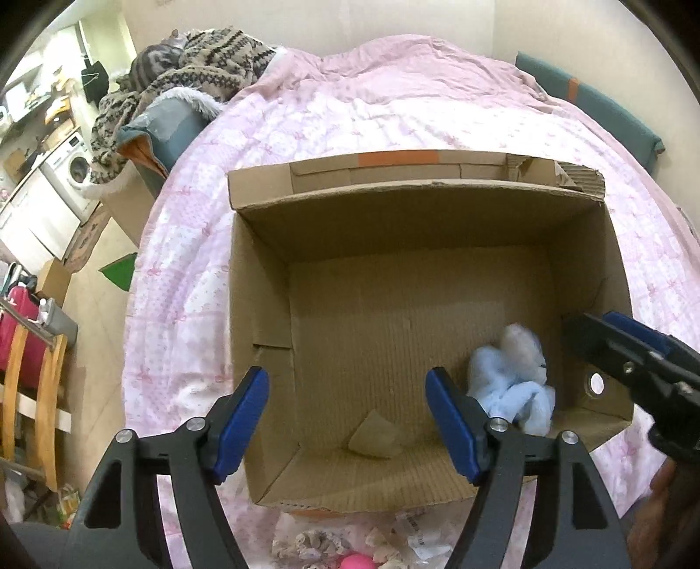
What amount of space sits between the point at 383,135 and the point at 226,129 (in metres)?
0.32

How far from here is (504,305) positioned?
224 millimetres

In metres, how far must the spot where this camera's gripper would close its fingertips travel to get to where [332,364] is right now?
0.10

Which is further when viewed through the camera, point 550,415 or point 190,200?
point 190,200

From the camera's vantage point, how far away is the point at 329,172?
0.997 feet

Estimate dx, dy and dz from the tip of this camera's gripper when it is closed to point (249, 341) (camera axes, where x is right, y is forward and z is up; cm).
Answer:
(-5.9, 2.4, 0.8)

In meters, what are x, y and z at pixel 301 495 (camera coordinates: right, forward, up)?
(-0.028, 0.130, -0.121)

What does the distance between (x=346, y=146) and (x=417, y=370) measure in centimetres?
43.1

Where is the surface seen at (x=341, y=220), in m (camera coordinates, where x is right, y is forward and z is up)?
(-0.003, 0.177, 0.052)

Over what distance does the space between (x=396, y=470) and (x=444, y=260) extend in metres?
0.18

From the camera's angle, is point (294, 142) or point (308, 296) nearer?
point (308, 296)

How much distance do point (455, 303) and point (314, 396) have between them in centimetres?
15.0

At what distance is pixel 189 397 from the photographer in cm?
23.6

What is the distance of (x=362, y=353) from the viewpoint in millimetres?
229

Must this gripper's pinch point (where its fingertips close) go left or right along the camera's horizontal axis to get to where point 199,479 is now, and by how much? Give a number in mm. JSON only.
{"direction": "left", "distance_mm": 38}

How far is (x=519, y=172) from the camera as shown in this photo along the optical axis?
0.851ft

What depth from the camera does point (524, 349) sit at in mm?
176

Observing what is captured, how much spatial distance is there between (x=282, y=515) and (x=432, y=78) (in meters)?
1.31

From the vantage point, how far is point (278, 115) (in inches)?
21.52

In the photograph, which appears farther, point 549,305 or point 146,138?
point 146,138

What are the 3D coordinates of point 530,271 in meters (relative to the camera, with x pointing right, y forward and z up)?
(0.186, 0.226, 0.026)

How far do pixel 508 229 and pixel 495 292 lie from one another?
2.44 inches

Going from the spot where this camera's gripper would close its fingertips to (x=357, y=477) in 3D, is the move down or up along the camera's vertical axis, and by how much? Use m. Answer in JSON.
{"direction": "down", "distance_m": 0.089}

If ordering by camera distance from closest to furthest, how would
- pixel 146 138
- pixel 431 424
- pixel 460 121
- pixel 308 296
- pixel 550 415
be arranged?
1. pixel 550 415
2. pixel 431 424
3. pixel 308 296
4. pixel 146 138
5. pixel 460 121

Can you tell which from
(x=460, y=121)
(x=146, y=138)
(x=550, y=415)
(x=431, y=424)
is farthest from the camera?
(x=460, y=121)

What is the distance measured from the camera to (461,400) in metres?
0.09

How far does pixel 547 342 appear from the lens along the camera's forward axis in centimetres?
21.0
